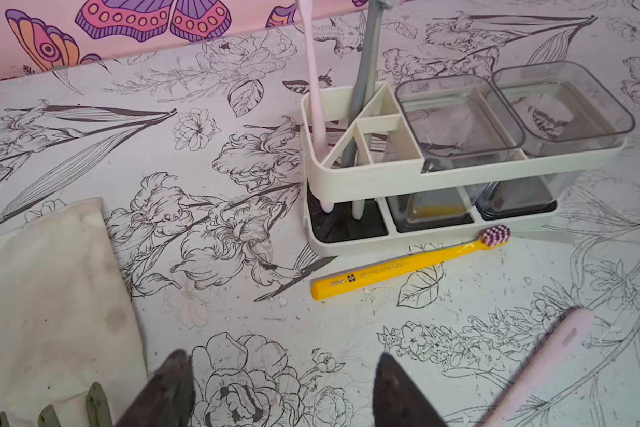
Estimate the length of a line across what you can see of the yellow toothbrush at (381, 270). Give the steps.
True span: about 17.9 cm
Edge pixels: (311, 292), (510, 232)
Span in pixels = sqrt((510 - 311)^2 + (292 - 232)^2) = 208 px
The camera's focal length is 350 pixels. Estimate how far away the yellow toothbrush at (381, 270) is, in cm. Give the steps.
Depth = focal length * true span / span in pixels = 350 * 17.9 / 208 = 30.1 cm
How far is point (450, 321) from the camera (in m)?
0.277
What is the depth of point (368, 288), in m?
0.296
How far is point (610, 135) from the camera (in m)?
0.236
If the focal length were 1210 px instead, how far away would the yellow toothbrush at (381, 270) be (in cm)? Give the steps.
Depth = focal length * true span / span in pixels = 1210 * 17.9 / 208 = 104.1 cm
